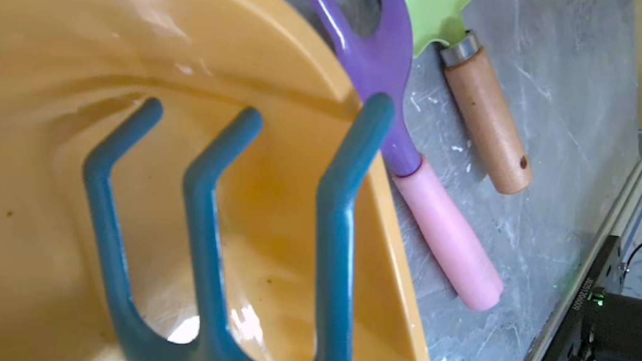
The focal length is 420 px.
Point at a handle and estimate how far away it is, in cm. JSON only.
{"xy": [458, 250], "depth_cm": 21.4}
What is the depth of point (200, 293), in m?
0.093
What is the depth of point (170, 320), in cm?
13.0
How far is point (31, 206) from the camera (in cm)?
10.4
